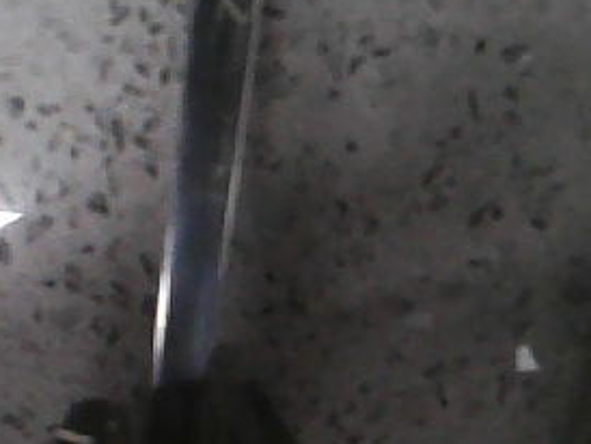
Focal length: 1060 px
[INFO] the spot at pixel (190, 328) range from camera: 125 millimeters
[INFO] depth of the spot at pixel (344, 270): 126 millimeters
[INFO] lens-to-spot at pixel (538, 134) distance: 126 millimeters
[INFO] the spot at pixel (100, 108) distance from lens: 119 millimeters
[INFO] Euclidean distance the spot at pixel (546, 283) to the spot at pixel (190, 328): 42 millimeters
[INFO] distance camera to the spot at pixel (281, 218): 124 millimeters
